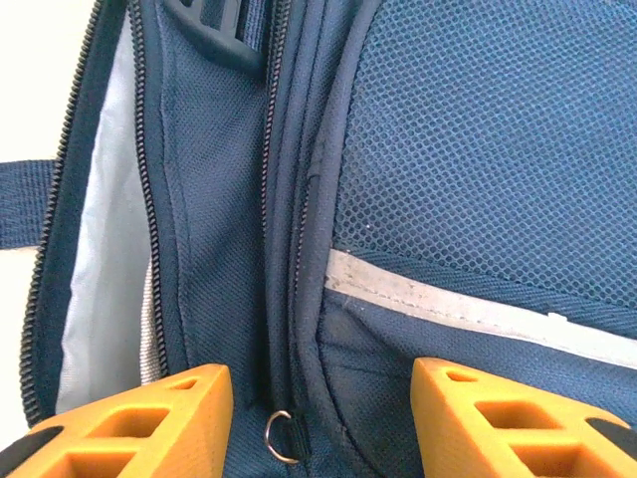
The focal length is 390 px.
**Question:** Compute the depth of point (x=149, y=170) in camera coordinates.
**Answer:** 0.089 m

**Question:** Answer this for the image: point (x=415, y=374) closer to the camera than point (x=58, y=48)?
**Answer:** yes

**Question:** How far back from the lens is point (x=449, y=359)?
**Answer:** 0.090 m

**Question:** Let me know the depth of point (x=540, y=333).
**Answer:** 0.089 m

**Question:** Judging by depth only, is point (x=479, y=89) nearer to the viewer than point (x=503, y=402)?
**Answer:** no

**Question:** Please give distance of point (x=503, y=402) from point (x=149, y=170).
**Answer:** 0.088 m

